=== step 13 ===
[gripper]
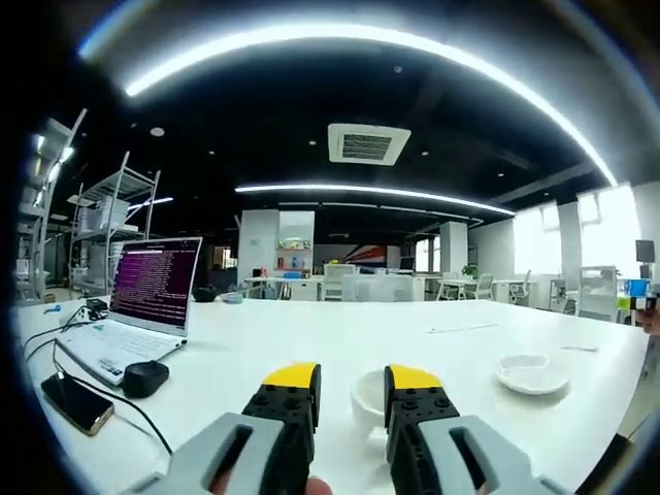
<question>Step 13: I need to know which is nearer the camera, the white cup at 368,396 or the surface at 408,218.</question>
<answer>white cup at 368,396</answer>
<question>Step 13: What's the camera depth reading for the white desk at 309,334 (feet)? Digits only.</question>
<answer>1.8</answer>
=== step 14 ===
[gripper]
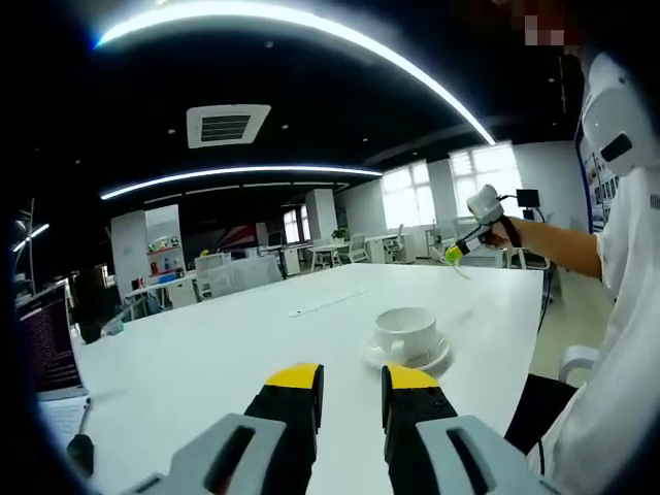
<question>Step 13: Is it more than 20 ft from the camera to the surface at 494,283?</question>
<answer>No.</answer>
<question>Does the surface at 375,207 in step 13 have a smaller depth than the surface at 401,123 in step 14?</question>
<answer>No.</answer>
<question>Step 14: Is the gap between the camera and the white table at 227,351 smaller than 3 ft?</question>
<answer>Yes.</answer>
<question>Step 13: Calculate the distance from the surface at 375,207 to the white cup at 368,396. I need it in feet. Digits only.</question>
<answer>18.0</answer>
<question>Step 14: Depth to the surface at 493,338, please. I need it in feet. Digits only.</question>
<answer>1.0</answer>
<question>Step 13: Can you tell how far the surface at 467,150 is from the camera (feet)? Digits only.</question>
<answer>7.9</answer>
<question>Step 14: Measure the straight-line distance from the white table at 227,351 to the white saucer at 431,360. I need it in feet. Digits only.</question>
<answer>1.4</answer>
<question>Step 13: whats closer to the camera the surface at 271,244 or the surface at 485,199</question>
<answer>surface at 485,199</answer>
